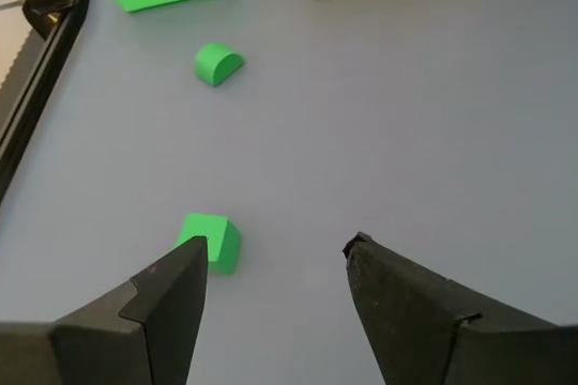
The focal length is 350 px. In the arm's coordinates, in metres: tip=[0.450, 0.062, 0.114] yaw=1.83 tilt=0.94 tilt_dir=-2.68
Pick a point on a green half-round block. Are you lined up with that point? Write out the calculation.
Green half-round block: pixel (218, 60)
Where the gripper would land if it went straight down: (314, 328)
Error right in the picture ≈ -0.056 m
Error up in the picture ≈ 0.220 m
Picture right, in the arm's axes = (cos(yaw), sin(yaw)) = (cos(1.83), sin(1.83)) = (-0.256, 0.967)
Picture up, in the arm's axes = (-sin(yaw), cos(yaw)) = (-0.967, -0.256)
Move = error right * picture right + error up * picture up = -0.056 * (-0.256, 0.967) + 0.220 * (-0.967, -0.256) = (-0.198, -0.110) m
Target = tip + move = (0.450, 0.062) + (-0.198, -0.110) = (0.252, -0.048) m
Length of the move = sqrt((-0.198)^2 + (-0.110)^2) = 0.227 m
Lined up (within 0.02 m)? 0.227 >= 0.02, so no
